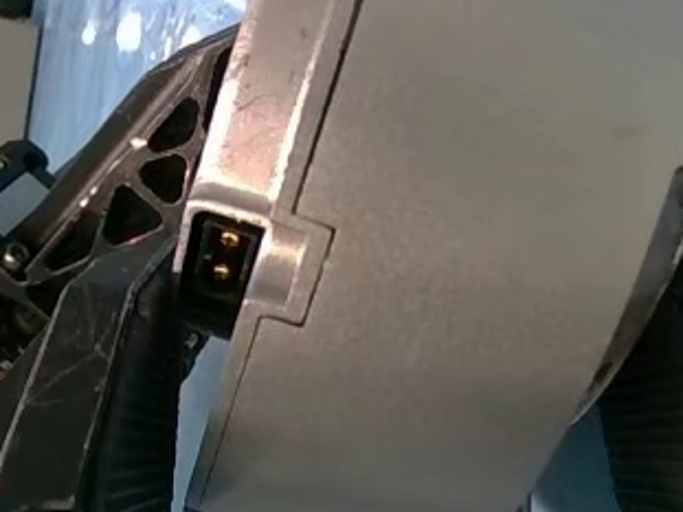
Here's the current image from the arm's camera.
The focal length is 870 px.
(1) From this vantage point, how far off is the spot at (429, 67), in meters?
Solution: Depth: 0.069 meters.
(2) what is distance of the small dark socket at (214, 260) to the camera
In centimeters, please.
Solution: The camera is 8.4 centimeters from the small dark socket at (214, 260).
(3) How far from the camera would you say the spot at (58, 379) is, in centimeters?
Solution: Around 7.1 centimeters.
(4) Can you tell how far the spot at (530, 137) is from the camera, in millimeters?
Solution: Roughly 68 millimeters.
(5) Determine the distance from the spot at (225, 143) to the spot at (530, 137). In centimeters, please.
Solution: Roughly 2.8 centimeters in a straight line.
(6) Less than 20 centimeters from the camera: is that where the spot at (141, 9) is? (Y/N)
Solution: N
